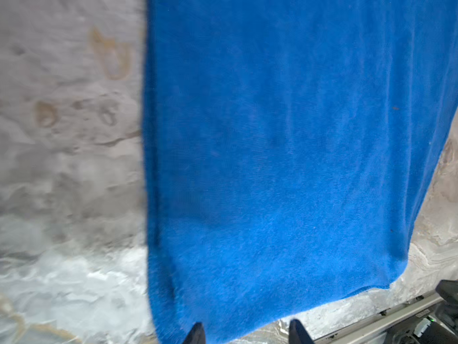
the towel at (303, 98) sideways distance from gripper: 3.5 cm right.
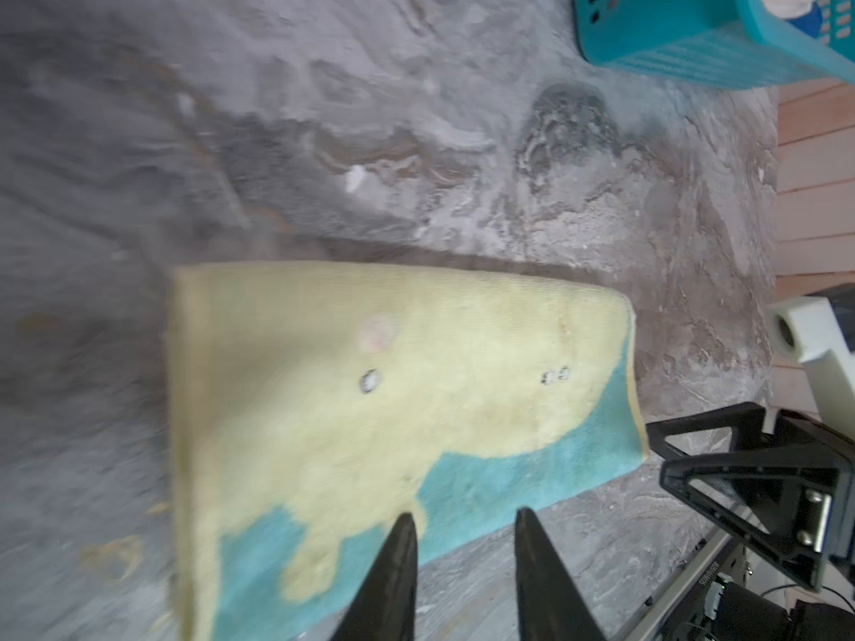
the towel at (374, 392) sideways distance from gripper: 3.6 cm left.
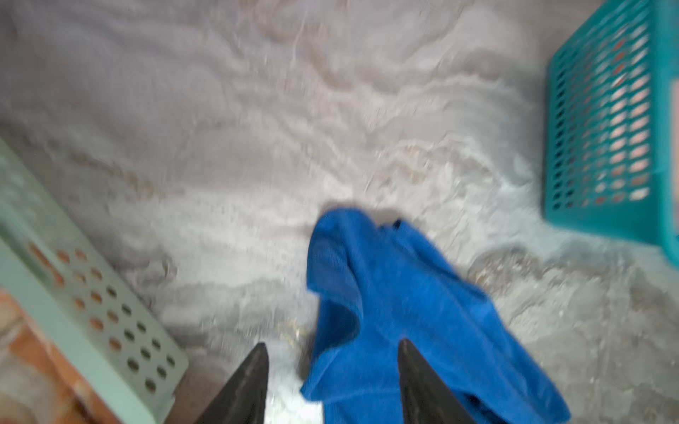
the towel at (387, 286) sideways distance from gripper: 5.0 cm right.
